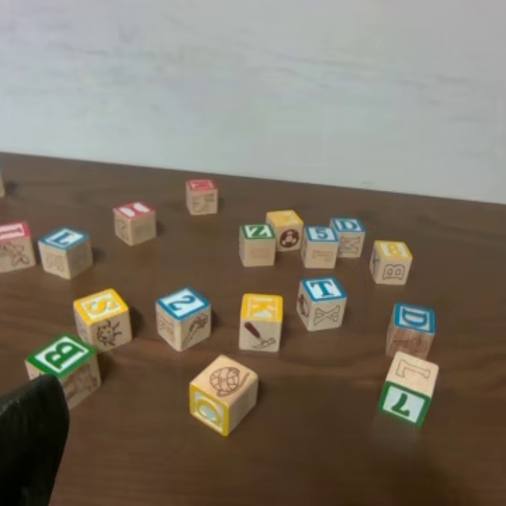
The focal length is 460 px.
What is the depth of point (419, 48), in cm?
53.2
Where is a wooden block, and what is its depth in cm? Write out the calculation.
Pixel: (409, 385)
Opposite edges: (398, 417), (420, 358)
Span in the image = √((420 - 398)² + (417 - 358)²) = 63 px
True span ≈ 4.1 cm
Depth = focal length × true span / span in the image = 460 × 4.1 / 63 = 29.9 cm
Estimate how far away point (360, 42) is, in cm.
52.9
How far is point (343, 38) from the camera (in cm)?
52.8
